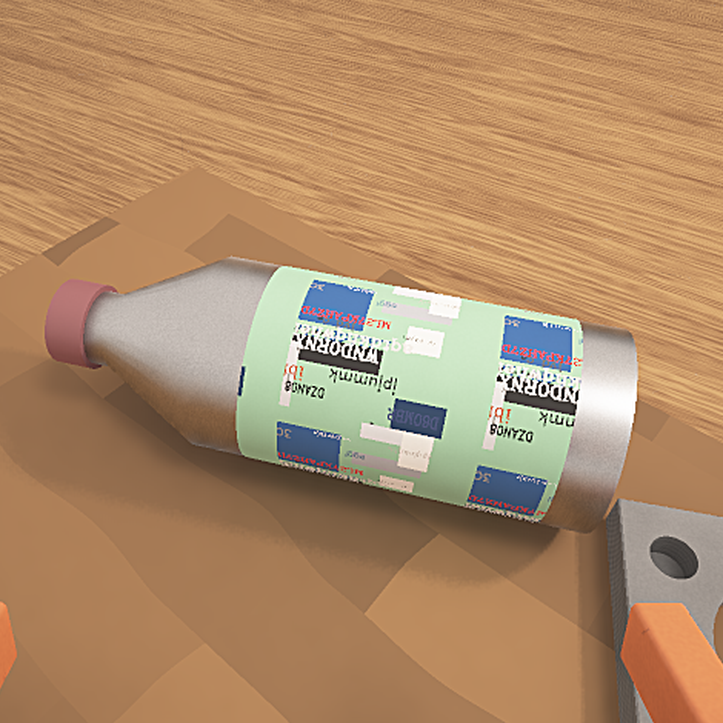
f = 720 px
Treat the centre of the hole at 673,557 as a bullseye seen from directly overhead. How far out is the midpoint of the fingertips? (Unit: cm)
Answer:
~12.4 centimetres.
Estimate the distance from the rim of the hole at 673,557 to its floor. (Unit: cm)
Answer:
~1.1 centimetres.
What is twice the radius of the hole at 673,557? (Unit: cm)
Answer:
~1.4 centimetres.
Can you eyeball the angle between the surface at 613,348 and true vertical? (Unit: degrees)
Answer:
~83°.
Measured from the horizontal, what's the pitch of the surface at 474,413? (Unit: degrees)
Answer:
~46°.
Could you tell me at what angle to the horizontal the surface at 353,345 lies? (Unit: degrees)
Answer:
~24°.
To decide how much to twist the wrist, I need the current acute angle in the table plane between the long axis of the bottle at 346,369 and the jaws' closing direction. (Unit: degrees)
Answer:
~14°.
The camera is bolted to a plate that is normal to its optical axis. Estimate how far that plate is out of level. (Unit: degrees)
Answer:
~43°.
